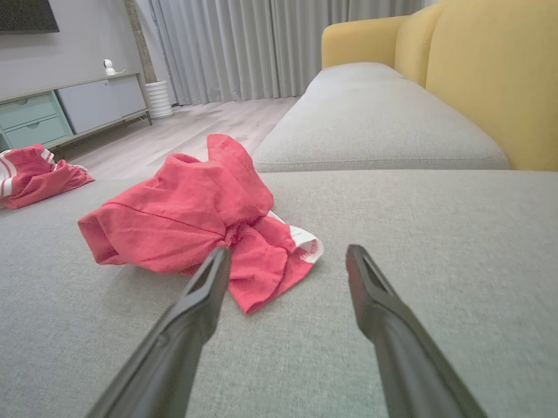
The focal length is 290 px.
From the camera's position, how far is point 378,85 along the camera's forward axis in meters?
1.227

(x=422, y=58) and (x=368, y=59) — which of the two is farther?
(x=368, y=59)

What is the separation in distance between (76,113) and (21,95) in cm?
38.3

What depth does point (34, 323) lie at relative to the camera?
225 mm

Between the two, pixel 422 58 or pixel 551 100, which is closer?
pixel 551 100

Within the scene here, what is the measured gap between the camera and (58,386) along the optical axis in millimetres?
178

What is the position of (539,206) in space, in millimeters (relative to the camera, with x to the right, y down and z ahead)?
(270, -3, 286)

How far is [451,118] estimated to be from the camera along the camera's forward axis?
69.5cm

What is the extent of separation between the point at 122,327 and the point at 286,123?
0.725 meters

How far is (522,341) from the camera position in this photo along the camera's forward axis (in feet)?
0.532

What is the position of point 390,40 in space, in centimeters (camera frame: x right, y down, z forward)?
(89.5, -135.0, 236.8)

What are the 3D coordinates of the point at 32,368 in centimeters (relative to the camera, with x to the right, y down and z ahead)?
(-17.6, 11.4, 19.1)

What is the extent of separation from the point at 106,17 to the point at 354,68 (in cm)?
247.5

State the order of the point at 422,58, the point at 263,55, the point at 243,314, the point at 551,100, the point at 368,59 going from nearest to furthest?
the point at 243,314, the point at 551,100, the point at 422,58, the point at 368,59, the point at 263,55

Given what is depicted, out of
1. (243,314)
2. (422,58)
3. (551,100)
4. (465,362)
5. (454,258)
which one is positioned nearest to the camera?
(465,362)

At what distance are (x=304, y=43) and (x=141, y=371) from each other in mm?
3834

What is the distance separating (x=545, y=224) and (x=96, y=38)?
11.580 ft

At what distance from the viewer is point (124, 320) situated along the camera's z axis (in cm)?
21.5

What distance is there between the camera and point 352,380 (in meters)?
0.157

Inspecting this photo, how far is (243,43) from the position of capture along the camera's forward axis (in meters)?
3.503

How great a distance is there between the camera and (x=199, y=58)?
3692 mm

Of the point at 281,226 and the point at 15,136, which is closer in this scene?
the point at 281,226

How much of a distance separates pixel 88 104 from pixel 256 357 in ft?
8.877
